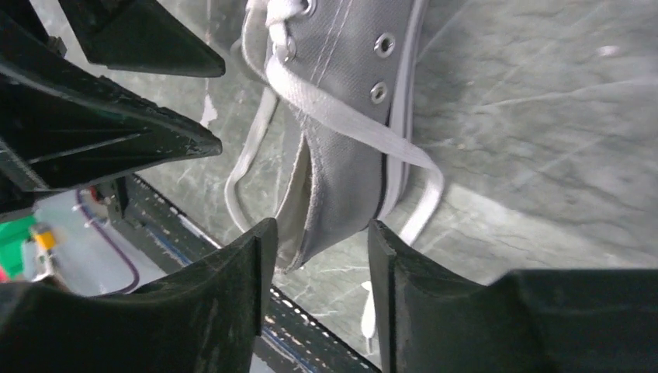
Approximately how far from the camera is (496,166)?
0.516 ft

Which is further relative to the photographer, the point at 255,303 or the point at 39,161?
the point at 39,161

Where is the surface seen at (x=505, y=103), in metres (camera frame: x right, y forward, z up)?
(0.074, 0.145, 0.035)

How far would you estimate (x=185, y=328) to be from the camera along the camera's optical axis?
0.06m

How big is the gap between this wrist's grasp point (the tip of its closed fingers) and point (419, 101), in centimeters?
7.8

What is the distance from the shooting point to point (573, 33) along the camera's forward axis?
124 mm

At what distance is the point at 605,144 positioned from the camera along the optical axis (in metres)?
0.13

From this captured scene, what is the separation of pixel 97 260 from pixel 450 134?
64.4 cm

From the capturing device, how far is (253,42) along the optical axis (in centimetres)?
12.5

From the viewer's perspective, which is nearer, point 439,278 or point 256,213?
point 439,278

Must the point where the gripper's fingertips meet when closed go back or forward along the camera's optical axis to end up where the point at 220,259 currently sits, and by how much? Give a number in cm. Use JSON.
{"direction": "back", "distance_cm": 4.9}

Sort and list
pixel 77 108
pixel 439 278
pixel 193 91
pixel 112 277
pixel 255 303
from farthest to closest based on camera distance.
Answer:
pixel 112 277 > pixel 193 91 > pixel 77 108 > pixel 255 303 > pixel 439 278

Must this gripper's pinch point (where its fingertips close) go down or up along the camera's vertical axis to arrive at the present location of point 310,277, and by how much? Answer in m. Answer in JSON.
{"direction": "down", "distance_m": 0.055}

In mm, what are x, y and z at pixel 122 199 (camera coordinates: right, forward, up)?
(-255, 402, -17)

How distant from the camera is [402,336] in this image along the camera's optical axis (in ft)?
0.26

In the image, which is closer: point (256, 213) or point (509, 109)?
point (509, 109)

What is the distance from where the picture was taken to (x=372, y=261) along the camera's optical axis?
134 mm

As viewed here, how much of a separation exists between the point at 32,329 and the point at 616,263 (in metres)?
0.19

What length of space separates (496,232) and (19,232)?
0.95m

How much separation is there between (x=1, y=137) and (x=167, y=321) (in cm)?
12.6

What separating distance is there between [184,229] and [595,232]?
34.7cm

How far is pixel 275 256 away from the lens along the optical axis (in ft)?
0.48

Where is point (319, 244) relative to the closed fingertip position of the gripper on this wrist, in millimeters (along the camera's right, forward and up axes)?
(-1, 2, -8)

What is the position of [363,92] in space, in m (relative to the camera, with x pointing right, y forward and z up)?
(0.011, 0.129, 0.035)

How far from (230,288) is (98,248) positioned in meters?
0.59

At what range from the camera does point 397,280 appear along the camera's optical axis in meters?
0.08

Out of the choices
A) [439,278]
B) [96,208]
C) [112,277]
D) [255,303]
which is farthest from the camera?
[112,277]
